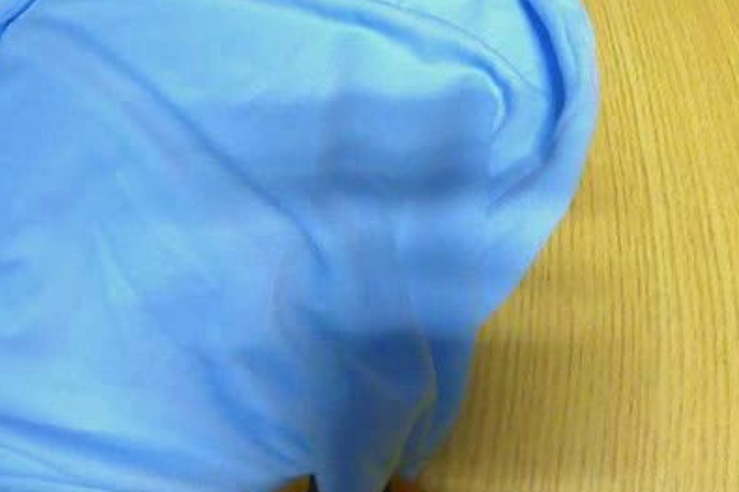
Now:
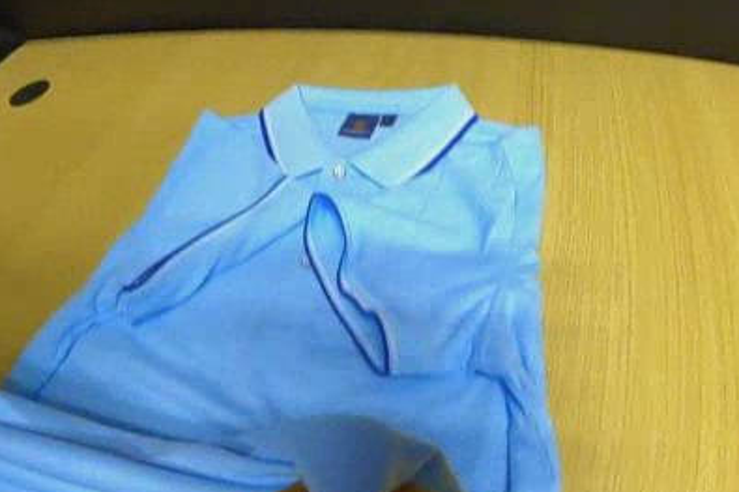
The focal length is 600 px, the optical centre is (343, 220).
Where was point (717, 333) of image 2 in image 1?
out of view
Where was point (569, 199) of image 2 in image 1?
out of view
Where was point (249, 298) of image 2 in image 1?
out of view
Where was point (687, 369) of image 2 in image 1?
out of view
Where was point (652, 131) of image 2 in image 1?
out of view
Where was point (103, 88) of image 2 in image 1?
out of view
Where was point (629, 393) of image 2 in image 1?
out of view
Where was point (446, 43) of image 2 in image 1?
out of view
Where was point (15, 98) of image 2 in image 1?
out of view
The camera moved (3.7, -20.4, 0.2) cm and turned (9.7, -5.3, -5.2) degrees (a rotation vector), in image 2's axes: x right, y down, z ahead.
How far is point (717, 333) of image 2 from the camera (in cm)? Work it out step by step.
Match in image 1: out of view, so can't triangulate
Estimated depth ~ 30.3 cm
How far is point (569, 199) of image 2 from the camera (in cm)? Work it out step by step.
Match in image 1: out of view, so can't triangulate
Estimated depth ~ 40.2 cm
